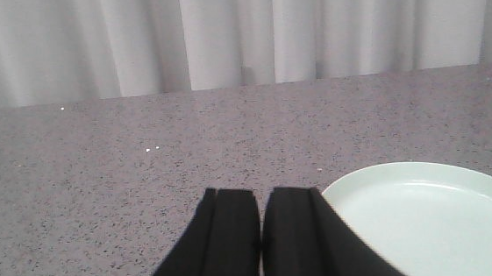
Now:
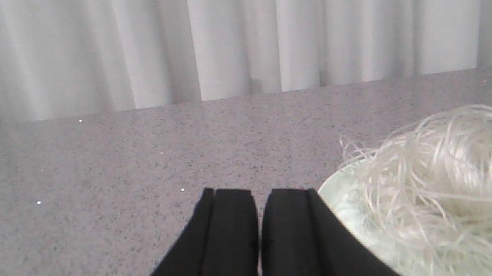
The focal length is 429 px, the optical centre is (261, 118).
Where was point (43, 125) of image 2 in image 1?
[23, 113]
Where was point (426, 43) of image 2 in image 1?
[428, 36]
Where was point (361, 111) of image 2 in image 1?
[359, 109]
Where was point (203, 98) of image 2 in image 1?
[193, 87]
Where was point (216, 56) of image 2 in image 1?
[207, 44]
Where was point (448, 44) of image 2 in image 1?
[450, 38]
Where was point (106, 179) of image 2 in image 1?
[88, 178]
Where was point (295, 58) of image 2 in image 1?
[290, 48]
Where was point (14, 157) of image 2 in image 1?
out of view
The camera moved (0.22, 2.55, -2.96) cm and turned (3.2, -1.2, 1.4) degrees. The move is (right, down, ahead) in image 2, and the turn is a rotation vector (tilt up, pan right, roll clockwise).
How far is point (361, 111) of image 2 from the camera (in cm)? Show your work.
Match in image 1: (359, 109)
Lens distortion: small
Without the rotation = (359, 109) rotated by (-3.2, 1.2, -1.4) degrees = (369, 130)
Parallax in y = 130 - 111 = 19 px
Pixels from centre = 130 - 118 = 12 px
Depth = (focal length · move down - pixels from centre · move ahead) / parallax = (429 · 2.55 - 12 · (-2.96)) / 19 = (1093.95 - (-35.52)) / 19 = 1129.47 / 19 = 59.4 cm
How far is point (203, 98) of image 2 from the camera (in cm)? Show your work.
Match in image 1: (193, 87)
Lens distortion: small
Without the rotation = (193, 87) rotated by (-3.2, 1.2, -1.4) degrees = (202, 113)
Parallax in y = 113 - 98 = 15 px
Pixels from centre = 113 - 118 = -5 px
Depth = (focal length · move down - pixels from centre · move ahead) / parallax = (429 · 2.55 - (-5) · (-2.96)) / 15 = (1093.95 - 14.8) / 15 = 1079.15 / 15 = 71.9 cm
